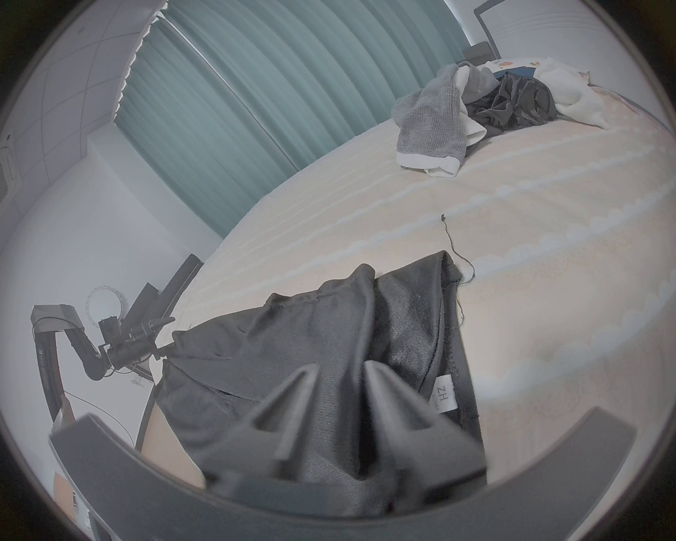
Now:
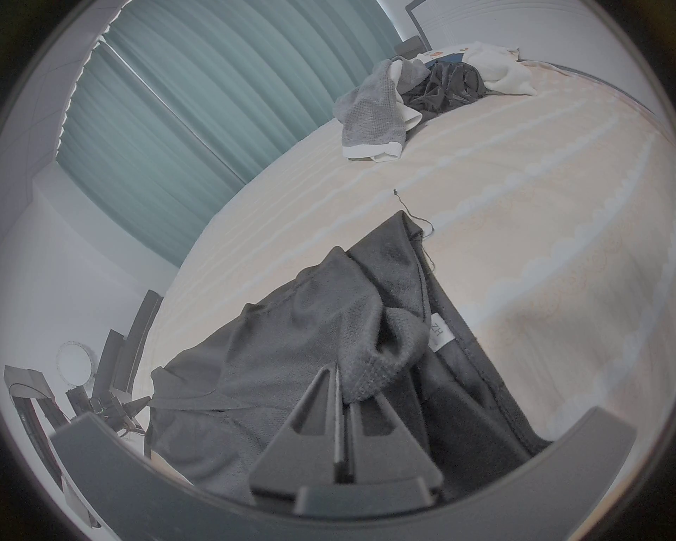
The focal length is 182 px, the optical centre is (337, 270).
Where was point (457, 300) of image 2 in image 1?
[475, 368]
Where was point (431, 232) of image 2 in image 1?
[471, 279]
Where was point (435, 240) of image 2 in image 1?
[473, 288]
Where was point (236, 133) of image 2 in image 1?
[294, 120]
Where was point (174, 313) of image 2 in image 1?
[208, 284]
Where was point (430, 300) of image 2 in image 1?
[442, 360]
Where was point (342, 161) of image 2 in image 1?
[395, 167]
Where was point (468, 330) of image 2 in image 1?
[474, 404]
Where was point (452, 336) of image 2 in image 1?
[455, 405]
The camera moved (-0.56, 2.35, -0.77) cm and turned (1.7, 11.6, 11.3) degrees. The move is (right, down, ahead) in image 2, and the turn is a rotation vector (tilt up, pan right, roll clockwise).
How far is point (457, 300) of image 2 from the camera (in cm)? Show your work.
Same point in image 1: (475, 368)
Lens distortion: too large to triangulate
Depth ≈ 10.0 cm
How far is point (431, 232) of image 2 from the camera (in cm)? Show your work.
Same point in image 1: (471, 279)
Lens distortion: too large to triangulate
Depth ≈ 13.6 cm
